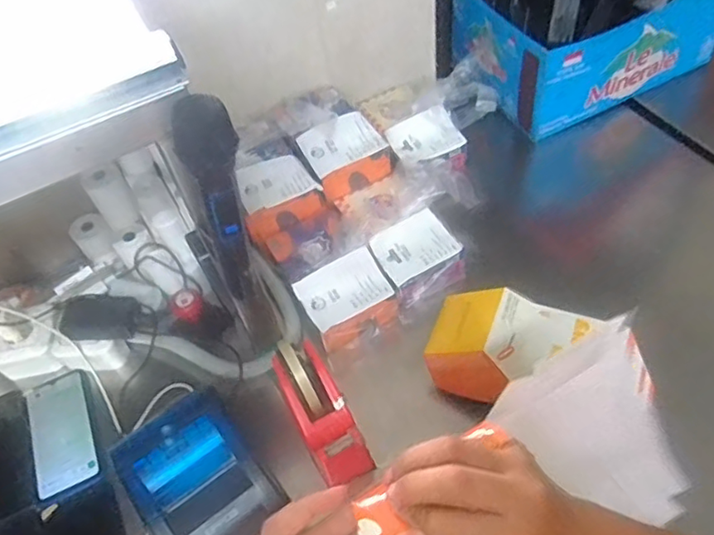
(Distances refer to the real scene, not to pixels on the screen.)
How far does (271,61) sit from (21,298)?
47.7 centimetres

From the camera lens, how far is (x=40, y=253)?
0.921 meters

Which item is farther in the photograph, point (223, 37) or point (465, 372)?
point (223, 37)

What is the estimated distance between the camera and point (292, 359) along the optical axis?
649mm

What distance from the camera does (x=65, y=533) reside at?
657 millimetres

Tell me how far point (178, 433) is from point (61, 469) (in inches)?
7.67

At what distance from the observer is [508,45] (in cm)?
88.3

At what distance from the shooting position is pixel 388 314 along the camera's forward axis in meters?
0.761

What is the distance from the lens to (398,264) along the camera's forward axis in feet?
2.508

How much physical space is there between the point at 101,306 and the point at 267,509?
0.341 metres

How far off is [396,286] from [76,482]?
0.440 m

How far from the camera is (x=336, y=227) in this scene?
2.650 ft

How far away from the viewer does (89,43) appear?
748 millimetres

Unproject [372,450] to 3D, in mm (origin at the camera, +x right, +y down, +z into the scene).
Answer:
(20, 215, 688)

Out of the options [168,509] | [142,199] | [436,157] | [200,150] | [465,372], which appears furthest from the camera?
[436,157]

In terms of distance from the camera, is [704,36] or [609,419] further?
[704,36]

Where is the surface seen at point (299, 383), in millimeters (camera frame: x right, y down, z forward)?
(-61, 127, 644)

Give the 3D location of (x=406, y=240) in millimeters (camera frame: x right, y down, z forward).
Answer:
(68, -36, 782)

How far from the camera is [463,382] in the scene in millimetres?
664

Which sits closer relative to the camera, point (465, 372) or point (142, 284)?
point (465, 372)

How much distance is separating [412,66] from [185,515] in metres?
0.738

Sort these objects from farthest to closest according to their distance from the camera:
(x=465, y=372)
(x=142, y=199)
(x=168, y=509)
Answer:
(x=142, y=199), (x=465, y=372), (x=168, y=509)

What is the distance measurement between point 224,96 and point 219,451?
0.495 m
